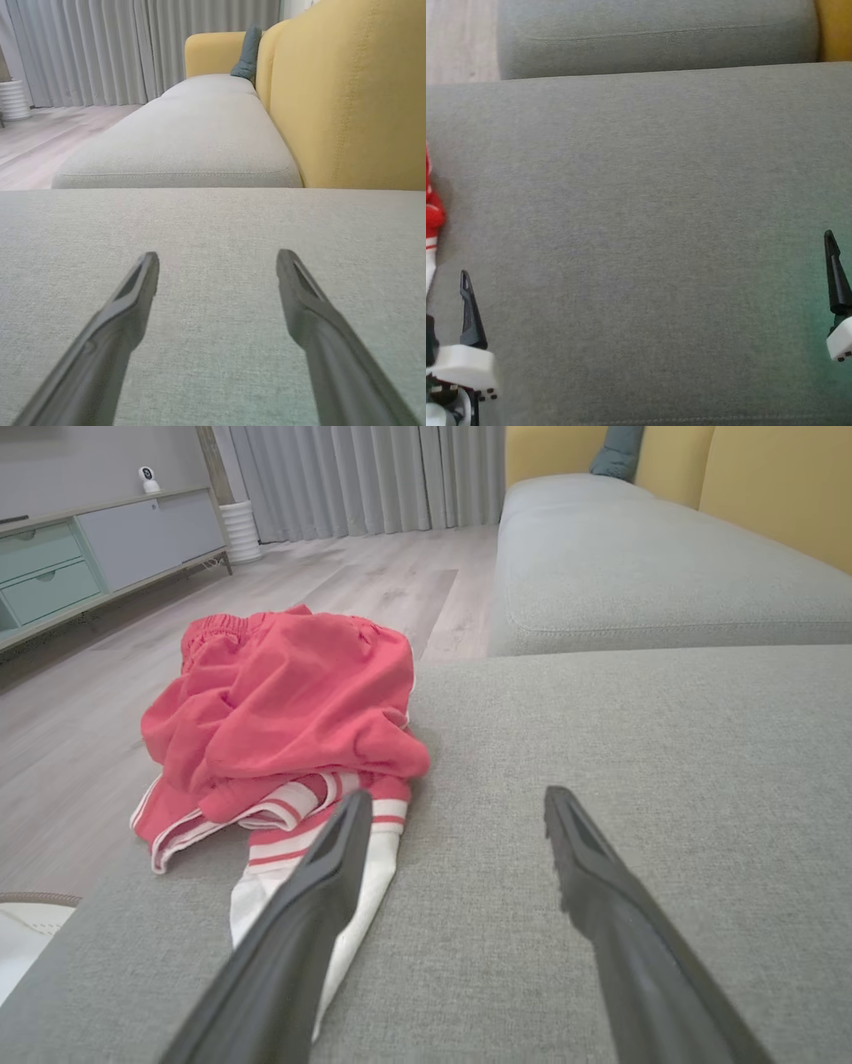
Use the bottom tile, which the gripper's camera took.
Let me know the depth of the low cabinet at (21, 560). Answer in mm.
about 1634 mm
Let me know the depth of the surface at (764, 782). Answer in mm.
about 222 mm
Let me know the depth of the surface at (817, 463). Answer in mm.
about 751 mm
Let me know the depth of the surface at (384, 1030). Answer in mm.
about 161 mm
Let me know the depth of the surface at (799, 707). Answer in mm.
about 270 mm
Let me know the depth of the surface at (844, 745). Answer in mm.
about 234 mm
